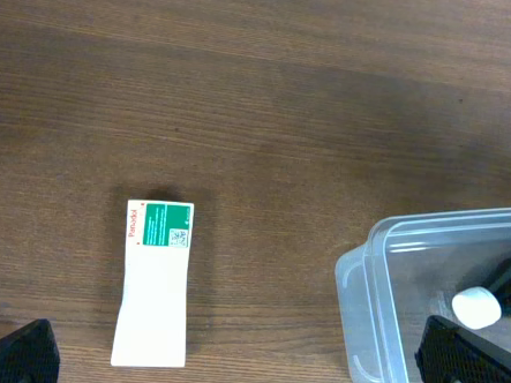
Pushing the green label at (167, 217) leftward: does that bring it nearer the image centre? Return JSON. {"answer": "no"}
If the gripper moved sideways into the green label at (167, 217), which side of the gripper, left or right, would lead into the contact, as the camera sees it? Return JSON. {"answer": "left"}
